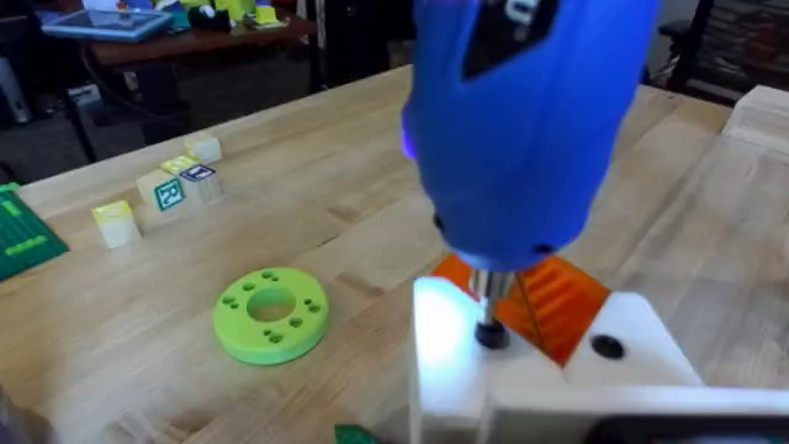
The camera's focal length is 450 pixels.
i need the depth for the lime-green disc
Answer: 37.8 centimetres from the camera.
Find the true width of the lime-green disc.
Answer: Best guess: 8.9 centimetres.
